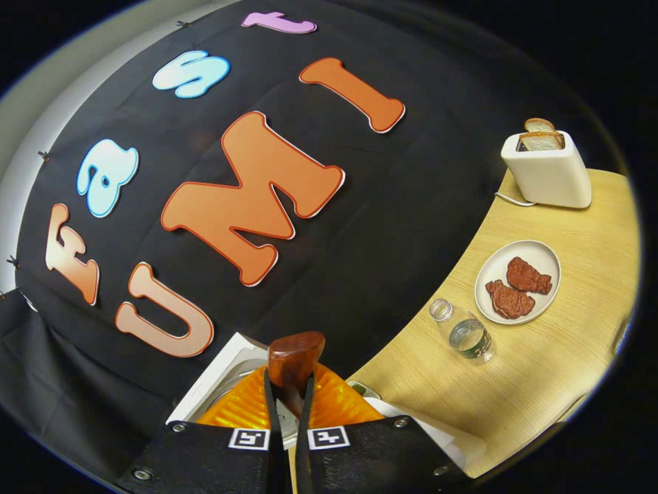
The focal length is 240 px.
does the camera sit more than 0.44m from the cooker lid near [221, 371] No.
does the camera sit more than 0.3m from the point at [355, 192] Yes.
does the camera sit more than 0.2m from the spoon bowl near [295, 356] No.
does the camera sit more than 0.2m from the point at [329, 108] Yes.
does the camera sit more than 0.28m from the point at [292, 256] Yes.
